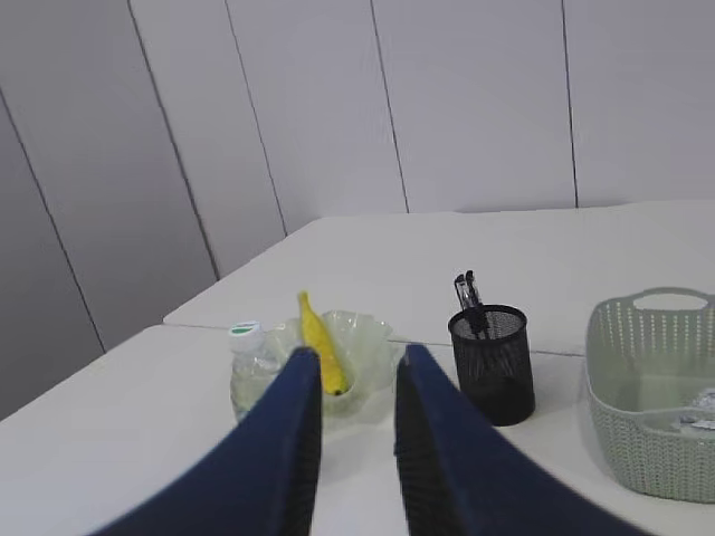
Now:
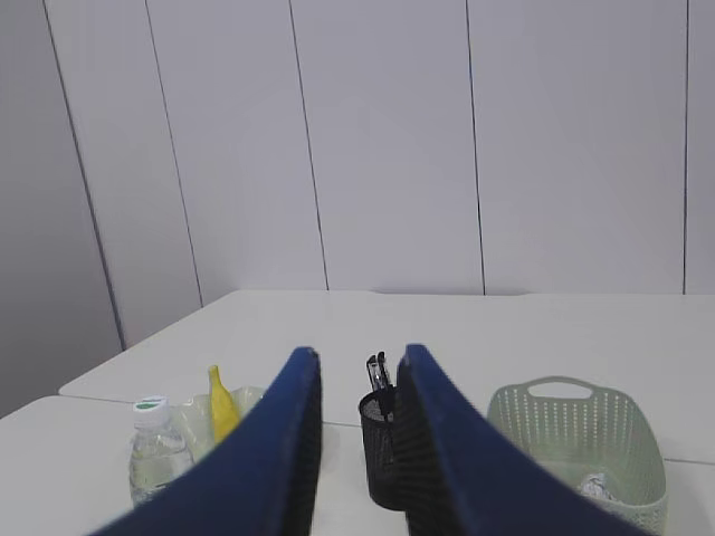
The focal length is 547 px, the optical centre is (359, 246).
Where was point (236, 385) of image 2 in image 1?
[324, 310]
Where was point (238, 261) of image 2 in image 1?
[316, 190]
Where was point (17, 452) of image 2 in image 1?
[132, 376]
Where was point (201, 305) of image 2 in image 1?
[285, 233]
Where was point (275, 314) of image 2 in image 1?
[357, 239]
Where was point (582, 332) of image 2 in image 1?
[691, 239]
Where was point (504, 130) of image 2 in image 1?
[597, 19]
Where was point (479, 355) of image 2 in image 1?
[574, 270]
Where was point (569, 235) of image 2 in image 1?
[675, 133]
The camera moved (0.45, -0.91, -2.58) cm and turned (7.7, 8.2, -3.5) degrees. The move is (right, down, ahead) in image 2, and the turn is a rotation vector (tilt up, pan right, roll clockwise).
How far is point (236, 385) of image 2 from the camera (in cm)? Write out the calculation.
Match in image 1: (324, 310)
Lens distortion: small
Corrected for the turn = (324, 310) rotated by (-7.7, -8.2, 3.5) degrees = (236, 384)
Parallax in y = 384 - 385 = -1 px, too small to triangulate
Estimated depth ~ 95.3 cm
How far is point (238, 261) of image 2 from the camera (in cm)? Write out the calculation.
Match in image 1: (316, 190)
Lens distortion: small
Corrected for the turn = (316, 190) rotated by (-7.7, -8.2, 3.5) degrees = (237, 258)
Parallax in y = 258 - 261 = -3 px, too small to triangulate
Estimated depth ~ 156.0 cm
